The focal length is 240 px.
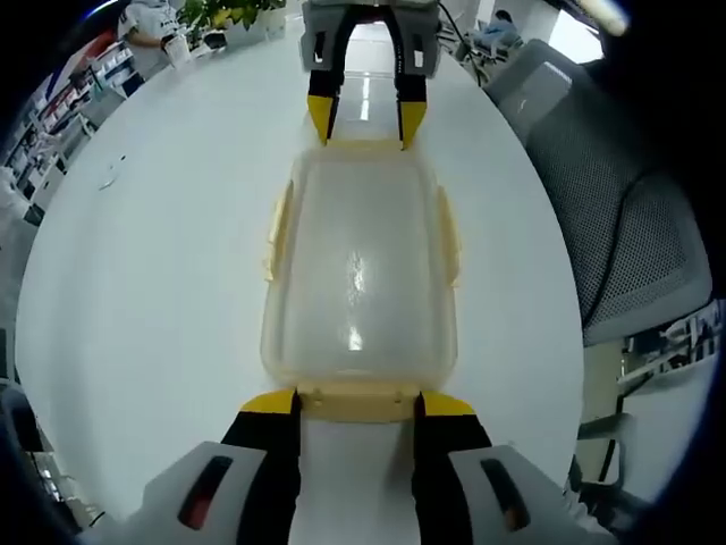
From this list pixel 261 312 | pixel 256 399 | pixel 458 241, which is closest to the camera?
pixel 256 399

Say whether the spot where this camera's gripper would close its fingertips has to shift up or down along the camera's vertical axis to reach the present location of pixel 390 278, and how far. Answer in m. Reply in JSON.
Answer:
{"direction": "up", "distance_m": 0.052}

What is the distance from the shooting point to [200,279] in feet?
0.48

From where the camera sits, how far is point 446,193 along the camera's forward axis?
0.18 m

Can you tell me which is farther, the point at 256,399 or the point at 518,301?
the point at 518,301

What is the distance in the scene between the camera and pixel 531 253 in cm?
16.5

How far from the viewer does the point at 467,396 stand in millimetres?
128

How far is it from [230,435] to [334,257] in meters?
0.12

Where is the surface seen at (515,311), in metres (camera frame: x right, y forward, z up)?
(0.114, 0.147, -0.022)

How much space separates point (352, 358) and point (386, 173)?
14.2cm

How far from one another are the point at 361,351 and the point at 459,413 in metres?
0.07

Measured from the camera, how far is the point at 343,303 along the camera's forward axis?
0.14 m

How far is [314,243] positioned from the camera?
0.16 metres

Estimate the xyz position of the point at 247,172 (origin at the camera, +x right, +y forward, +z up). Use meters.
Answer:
(-0.098, 0.180, 0.096)

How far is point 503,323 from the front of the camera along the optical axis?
144 mm

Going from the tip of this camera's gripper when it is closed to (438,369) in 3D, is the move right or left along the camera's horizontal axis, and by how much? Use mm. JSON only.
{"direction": "right", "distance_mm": 50}

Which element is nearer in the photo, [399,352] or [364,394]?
[364,394]

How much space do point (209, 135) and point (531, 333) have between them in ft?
1.23

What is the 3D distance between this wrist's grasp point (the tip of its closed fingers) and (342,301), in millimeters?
44

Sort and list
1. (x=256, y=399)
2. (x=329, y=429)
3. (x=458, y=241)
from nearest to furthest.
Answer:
(x=256, y=399) < (x=329, y=429) < (x=458, y=241)

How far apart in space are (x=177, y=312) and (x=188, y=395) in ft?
0.20

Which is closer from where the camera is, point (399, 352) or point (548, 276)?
point (399, 352)

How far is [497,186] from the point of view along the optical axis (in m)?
0.19

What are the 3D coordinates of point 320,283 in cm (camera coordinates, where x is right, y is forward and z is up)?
(-2.4, 14.8, -0.1)

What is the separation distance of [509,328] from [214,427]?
21.0 centimetres

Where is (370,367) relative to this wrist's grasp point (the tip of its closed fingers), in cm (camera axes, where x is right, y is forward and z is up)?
(0.9, 0.8, 0.1)

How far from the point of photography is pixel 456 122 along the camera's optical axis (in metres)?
0.22
